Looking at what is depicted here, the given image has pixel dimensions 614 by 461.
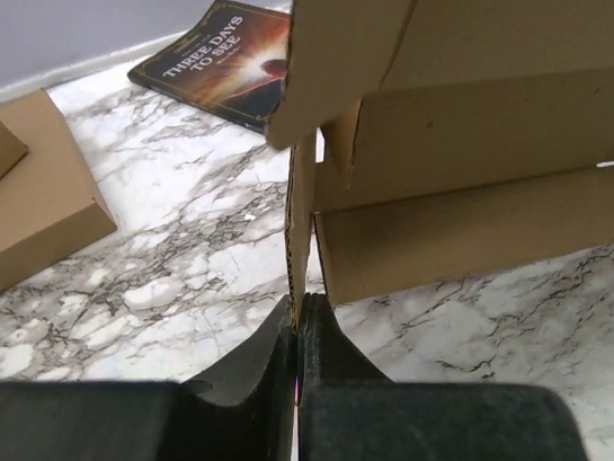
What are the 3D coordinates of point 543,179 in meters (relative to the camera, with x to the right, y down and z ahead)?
(0.120, -0.026, 0.219)

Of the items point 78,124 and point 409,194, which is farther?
point 78,124

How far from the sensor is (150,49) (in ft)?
1.75

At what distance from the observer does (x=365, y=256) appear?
0.21 meters

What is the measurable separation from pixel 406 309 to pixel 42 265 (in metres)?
0.25

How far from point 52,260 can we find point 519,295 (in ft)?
1.02

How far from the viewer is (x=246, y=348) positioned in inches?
3.75

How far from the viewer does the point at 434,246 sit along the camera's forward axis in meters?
0.21

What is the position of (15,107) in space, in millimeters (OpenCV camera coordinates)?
(-266, -111, 414)

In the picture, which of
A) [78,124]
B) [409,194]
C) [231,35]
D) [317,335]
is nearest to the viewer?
[317,335]

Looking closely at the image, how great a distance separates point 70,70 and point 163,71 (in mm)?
143

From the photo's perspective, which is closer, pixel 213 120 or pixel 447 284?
pixel 447 284

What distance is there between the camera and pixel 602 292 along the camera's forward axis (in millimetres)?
236

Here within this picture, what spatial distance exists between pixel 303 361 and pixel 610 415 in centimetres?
18.8

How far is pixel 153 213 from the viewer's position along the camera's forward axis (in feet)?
1.11

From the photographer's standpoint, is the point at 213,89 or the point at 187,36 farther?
the point at 187,36

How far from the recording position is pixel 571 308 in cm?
23.4

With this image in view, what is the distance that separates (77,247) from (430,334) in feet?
0.83

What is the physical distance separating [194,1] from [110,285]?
0.38 m

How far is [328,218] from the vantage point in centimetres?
20.6

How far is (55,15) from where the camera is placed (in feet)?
1.62

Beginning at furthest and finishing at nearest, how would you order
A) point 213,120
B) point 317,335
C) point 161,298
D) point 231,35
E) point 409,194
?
point 231,35
point 213,120
point 161,298
point 409,194
point 317,335

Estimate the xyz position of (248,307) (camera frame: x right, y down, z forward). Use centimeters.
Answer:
(-3.6, 4.7, 27.0)
